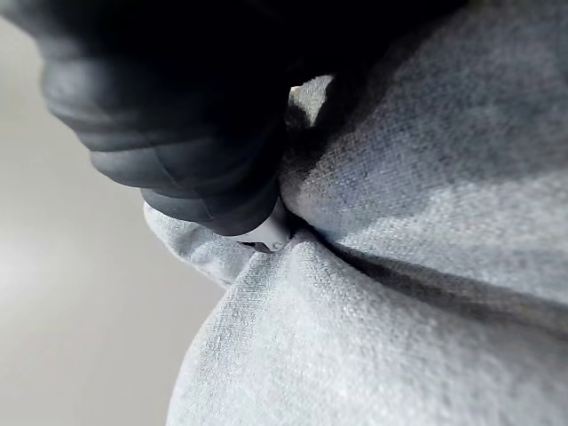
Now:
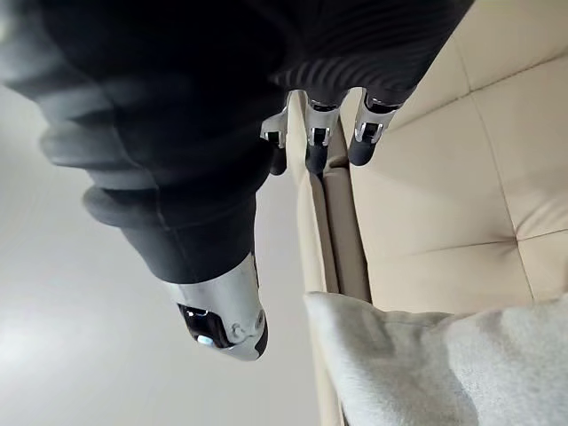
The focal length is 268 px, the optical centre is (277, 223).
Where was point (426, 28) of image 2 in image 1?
on the gripper
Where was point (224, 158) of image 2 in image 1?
on the gripper
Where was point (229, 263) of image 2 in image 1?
on the gripper
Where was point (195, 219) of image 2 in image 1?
on the gripper
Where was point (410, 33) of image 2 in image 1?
on the gripper
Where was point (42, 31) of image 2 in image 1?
on the gripper
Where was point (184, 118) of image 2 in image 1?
on the gripper
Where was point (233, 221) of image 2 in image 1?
on the gripper
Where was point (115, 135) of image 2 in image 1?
on the gripper
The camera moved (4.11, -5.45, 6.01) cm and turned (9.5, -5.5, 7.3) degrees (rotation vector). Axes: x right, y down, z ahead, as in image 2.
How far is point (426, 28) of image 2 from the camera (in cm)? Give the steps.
In image 1: it moves with the camera, so can't triangulate
Depth ≈ 6.1 cm
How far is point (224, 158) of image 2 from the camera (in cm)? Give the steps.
In image 1: it moves with the camera, so can't triangulate
Depth ≈ 5.8 cm
